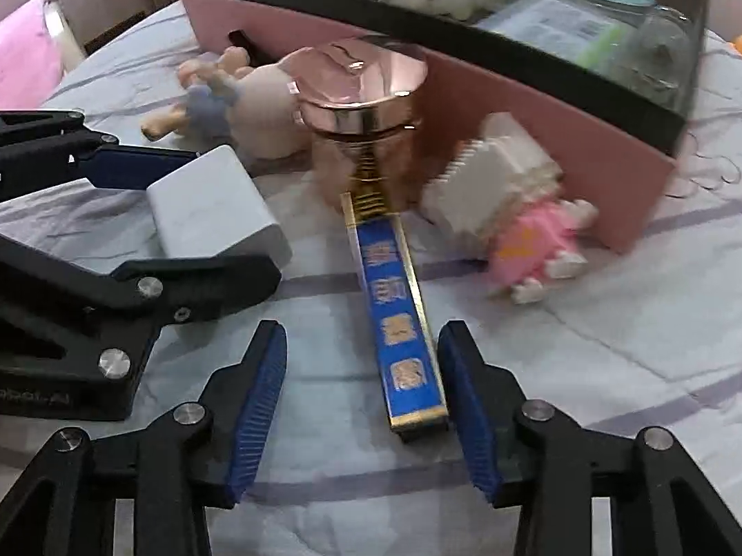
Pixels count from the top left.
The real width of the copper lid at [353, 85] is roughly 41 millimetres.
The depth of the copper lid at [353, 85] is 125 millimetres.
